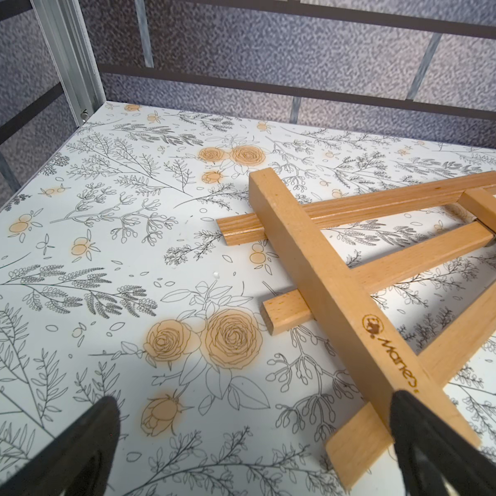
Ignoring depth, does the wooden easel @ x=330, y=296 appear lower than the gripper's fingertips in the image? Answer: No.
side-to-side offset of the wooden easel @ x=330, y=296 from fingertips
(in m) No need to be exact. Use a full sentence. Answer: The arm's lateral step to align the jaws with the wooden easel @ x=330, y=296 is 0.04 meters to the right.
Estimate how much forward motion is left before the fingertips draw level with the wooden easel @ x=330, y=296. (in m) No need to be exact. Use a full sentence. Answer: Depth-wise, along the approach, the wooden easel @ x=330, y=296 lies in front of the fingers by 0.06 meters.
